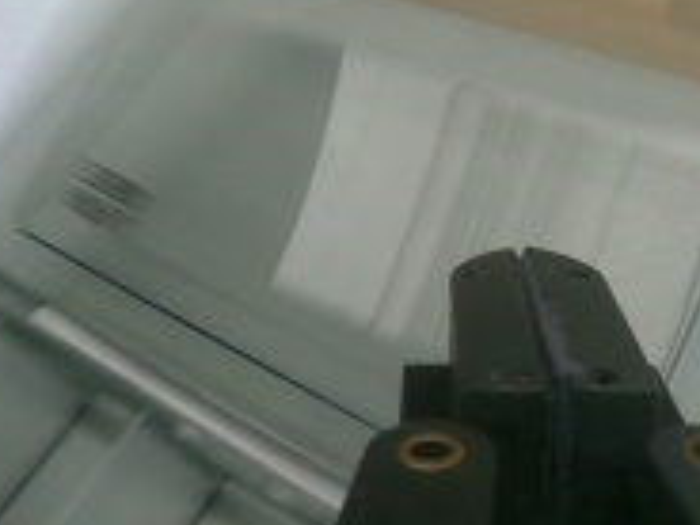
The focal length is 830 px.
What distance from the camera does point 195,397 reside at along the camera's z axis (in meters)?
0.174

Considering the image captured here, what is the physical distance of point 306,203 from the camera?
24.9 cm

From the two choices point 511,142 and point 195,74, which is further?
point 195,74

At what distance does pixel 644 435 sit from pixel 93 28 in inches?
11.81

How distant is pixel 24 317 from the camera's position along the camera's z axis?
198 mm

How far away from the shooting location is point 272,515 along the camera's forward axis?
0.637 ft

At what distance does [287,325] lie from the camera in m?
0.225

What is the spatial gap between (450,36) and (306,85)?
0.166 feet

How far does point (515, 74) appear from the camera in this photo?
0.839 feet

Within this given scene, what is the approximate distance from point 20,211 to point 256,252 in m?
0.088

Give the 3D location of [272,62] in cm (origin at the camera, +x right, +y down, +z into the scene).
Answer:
(-2.6, -6.8, 29.0)

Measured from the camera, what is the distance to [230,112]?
11.04 inches

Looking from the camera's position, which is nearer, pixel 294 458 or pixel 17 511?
pixel 294 458

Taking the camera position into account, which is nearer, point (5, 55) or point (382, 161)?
point (382, 161)

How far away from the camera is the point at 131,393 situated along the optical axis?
178 mm

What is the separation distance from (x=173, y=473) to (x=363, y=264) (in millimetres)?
78

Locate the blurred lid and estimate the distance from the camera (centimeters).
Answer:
(401, 184), 24.2 centimeters

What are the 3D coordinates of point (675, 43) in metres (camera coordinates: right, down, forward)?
(0.110, -0.074, 0.270)
